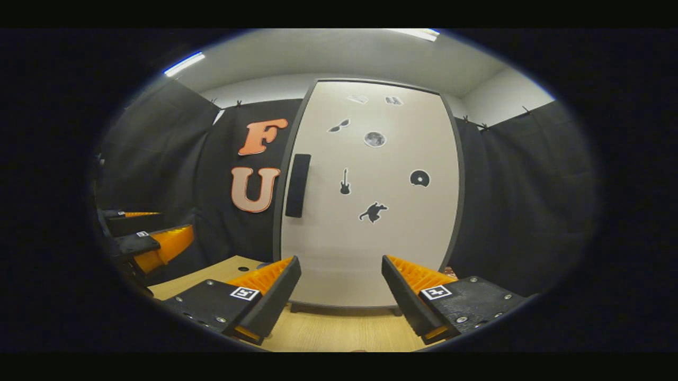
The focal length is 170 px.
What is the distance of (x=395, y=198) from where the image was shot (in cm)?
31.7

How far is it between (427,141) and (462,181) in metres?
0.133

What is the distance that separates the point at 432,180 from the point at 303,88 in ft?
4.585

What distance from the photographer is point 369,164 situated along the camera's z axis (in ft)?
1.074

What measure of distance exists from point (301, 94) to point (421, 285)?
1517 millimetres

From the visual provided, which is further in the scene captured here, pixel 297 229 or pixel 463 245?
pixel 463 245

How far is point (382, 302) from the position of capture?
29.7 cm

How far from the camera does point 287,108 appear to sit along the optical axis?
881 mm

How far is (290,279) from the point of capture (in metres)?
0.111

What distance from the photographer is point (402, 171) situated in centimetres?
32.2

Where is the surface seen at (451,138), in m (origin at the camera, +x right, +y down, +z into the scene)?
(0.270, -0.154, 0.325)

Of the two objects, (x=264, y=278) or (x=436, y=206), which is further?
(x=436, y=206)

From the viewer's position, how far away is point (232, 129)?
33.39 inches

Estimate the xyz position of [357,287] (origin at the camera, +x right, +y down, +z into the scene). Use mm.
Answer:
(36, 223, 306)

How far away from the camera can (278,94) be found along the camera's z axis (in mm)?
1142

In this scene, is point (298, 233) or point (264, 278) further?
point (298, 233)

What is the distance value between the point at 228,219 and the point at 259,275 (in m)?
0.973

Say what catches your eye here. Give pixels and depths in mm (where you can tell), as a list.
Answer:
- wooden worktop (339, 331)
- cabinet door (370, 195): 320 mm
